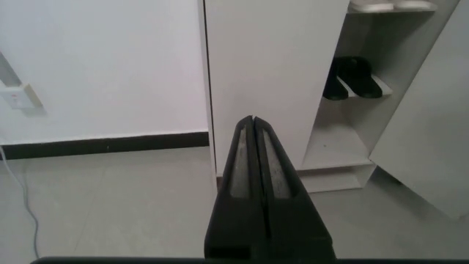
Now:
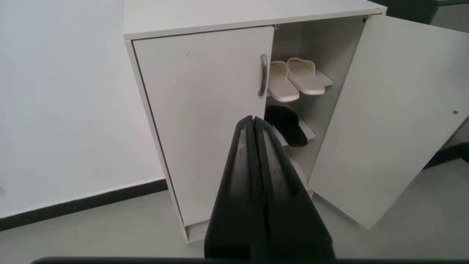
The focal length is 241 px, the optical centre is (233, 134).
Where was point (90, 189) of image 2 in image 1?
[125, 129]
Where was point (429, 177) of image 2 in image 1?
out of view
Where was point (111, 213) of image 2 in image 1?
[143, 160]
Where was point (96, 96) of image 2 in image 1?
[145, 11]
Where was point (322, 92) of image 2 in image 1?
[430, 1]
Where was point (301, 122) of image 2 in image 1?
[374, 76]
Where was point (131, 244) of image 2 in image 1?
[158, 193]
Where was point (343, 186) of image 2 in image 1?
[426, 155]
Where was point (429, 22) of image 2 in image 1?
out of view
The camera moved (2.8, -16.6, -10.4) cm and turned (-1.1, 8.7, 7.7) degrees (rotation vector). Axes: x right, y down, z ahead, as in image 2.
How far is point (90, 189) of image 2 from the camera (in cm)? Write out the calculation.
In image 1: (125, 129)
Lens distortion: small
Corrected for the turn = (125, 129) rotated by (1.1, -8.7, -7.7) degrees = (78, 142)
Shift in y = 142 - 189 = -47 px
Pixels from centre = 142 - 134 = 8 px
Depth = (focal length * move down - pixels from centre * move ahead) / shift = (241 * (-16.6) - 8 * (-10.4)) / (-47) = (-4000.6 - (-83.2)) / (-47) = -3917.4 / (-47) = 83.3 cm
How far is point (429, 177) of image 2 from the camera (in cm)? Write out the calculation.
In image 1: out of view, so can't triangulate
Estimated depth: about 103.5 cm
